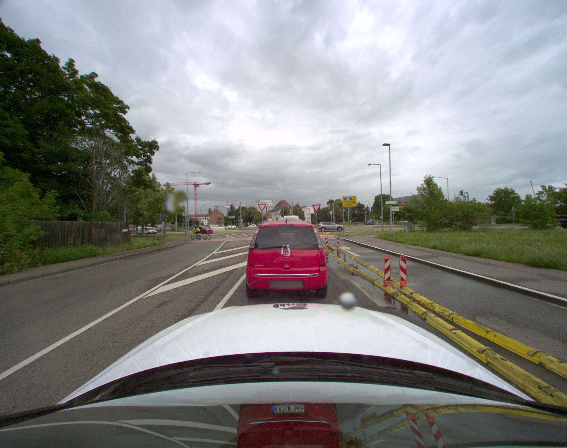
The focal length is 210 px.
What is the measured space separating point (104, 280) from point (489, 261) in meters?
12.7

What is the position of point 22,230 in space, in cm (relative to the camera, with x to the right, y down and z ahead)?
(-1110, 30, 888)

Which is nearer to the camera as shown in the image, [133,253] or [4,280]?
[4,280]

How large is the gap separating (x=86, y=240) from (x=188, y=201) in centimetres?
1980

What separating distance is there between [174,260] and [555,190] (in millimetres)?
69626

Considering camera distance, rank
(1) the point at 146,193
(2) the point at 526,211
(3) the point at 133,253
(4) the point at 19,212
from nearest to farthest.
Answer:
(4) the point at 19,212, (3) the point at 133,253, (2) the point at 526,211, (1) the point at 146,193

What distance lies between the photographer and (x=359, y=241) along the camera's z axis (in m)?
16.7

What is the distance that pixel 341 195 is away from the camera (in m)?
23.0

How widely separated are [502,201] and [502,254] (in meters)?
90.2

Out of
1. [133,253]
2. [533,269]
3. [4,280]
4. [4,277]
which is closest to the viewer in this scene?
[533,269]

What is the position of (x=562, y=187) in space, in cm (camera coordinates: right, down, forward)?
(5404, -684, 4164)

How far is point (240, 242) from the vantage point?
19353 millimetres

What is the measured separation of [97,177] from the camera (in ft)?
50.1

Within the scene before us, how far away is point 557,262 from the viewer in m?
5.94

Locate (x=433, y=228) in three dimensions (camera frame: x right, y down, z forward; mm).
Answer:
(14888, 627, 21639)

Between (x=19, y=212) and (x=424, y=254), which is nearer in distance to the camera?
(x=424, y=254)

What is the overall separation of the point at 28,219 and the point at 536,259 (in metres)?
18.5

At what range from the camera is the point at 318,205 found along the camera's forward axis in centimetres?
1919

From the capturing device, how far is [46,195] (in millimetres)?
13285

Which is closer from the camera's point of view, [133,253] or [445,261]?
[445,261]

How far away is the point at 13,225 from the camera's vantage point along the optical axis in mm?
8223

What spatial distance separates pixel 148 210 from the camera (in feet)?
110

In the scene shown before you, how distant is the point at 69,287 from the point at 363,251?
466 inches
